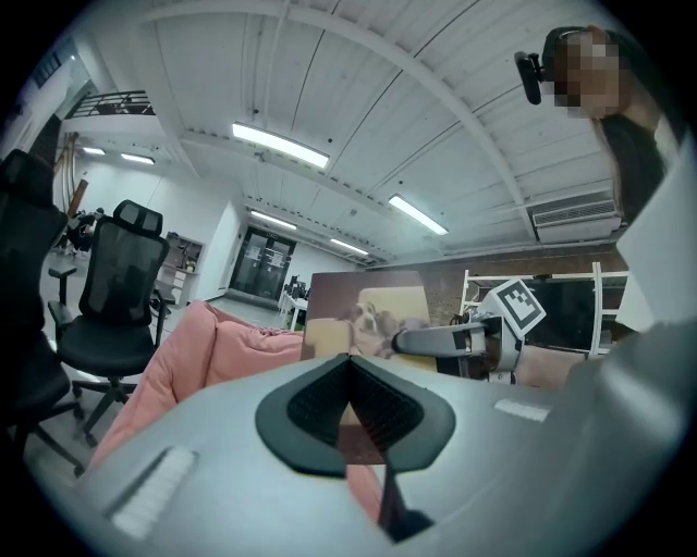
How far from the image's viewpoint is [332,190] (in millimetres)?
2656

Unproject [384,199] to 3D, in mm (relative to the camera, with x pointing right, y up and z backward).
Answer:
(707, 1482, -2879)

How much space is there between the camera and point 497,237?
9.020 feet

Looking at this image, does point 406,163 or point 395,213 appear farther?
point 395,213

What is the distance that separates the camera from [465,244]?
3.479 metres

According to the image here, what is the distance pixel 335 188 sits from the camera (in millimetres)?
2655

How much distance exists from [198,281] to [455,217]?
17.170 feet

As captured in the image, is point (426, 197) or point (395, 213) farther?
point (395, 213)

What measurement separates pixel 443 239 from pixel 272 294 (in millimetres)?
5211

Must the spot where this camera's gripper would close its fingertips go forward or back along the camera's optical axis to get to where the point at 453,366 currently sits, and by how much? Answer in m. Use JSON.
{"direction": "forward", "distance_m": 0.058}

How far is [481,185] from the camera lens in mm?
1786

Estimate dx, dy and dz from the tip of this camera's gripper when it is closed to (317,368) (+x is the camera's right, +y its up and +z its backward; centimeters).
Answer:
(-2.6, 0.0, 2.0)

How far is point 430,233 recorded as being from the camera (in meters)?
3.451

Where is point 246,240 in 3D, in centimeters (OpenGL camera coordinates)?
(-331.5, 122.9, -486.0)

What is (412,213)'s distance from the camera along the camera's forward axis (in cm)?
241.9

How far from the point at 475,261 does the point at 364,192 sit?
286.7 cm

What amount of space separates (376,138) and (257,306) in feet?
17.510

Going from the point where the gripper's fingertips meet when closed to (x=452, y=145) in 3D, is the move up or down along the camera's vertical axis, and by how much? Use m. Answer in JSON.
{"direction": "up", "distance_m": 1.616}

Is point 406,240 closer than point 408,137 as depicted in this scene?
No

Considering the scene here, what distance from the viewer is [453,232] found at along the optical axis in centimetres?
319.9

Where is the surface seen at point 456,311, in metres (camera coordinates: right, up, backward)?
(2.390, -0.736, -3.170)

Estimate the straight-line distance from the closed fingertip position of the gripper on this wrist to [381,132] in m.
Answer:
2.341

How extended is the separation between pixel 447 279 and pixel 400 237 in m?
1.599

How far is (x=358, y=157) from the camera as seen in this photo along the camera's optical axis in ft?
6.671

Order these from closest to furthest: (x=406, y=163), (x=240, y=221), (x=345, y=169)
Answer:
(x=406, y=163), (x=345, y=169), (x=240, y=221)

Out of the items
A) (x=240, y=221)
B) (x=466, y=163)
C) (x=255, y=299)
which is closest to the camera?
(x=466, y=163)

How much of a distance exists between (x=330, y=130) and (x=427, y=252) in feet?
12.689
